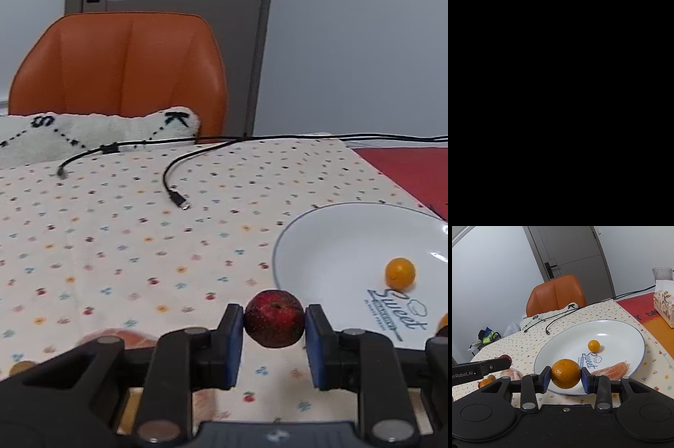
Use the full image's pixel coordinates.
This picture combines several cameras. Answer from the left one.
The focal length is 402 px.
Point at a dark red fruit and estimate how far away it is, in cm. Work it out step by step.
Position in the image: (275, 319)
Edge pixels: (273, 289), (273, 348)
Apparent size = 348 - 289 = 59 px
True size ≈ 2.3 cm
Distance from the camera = focal length × true size / apparent size = 402 × 2.3 / 59 = 15.7 cm
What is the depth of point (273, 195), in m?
0.42
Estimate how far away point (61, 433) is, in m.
0.05
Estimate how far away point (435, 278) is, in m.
0.33
